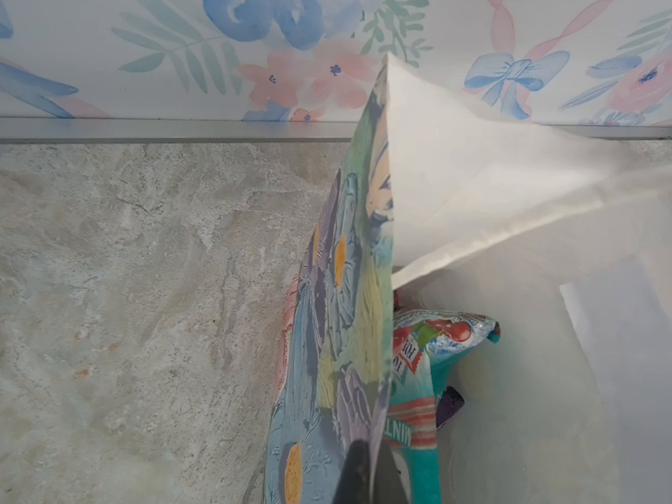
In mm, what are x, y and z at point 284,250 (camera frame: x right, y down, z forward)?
(-50, 0, 367)

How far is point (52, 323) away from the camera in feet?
1.006

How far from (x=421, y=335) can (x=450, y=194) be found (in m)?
0.088

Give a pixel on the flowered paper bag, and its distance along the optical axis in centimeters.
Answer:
(342,316), 11.3 centimeters

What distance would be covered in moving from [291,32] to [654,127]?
69.8 centimetres

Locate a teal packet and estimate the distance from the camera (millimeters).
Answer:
(417, 370), 189 millimeters

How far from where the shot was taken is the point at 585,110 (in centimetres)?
53.5

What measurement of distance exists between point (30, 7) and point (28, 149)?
113mm

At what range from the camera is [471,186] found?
0.465ft

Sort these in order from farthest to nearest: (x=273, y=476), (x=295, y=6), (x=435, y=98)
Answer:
(x=295, y=6) > (x=273, y=476) > (x=435, y=98)

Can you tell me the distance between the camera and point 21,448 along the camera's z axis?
10.91 inches

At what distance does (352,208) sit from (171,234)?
0.284m

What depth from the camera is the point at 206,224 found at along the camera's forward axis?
1.177ft

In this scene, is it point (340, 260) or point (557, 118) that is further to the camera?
point (557, 118)

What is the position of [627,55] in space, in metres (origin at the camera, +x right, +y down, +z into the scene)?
(0.399, -0.251, 0.442)

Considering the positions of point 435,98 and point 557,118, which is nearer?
point 435,98

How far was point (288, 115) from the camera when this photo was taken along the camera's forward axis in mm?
431

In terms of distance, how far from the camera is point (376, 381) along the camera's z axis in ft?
0.274

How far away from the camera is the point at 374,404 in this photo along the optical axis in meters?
0.083
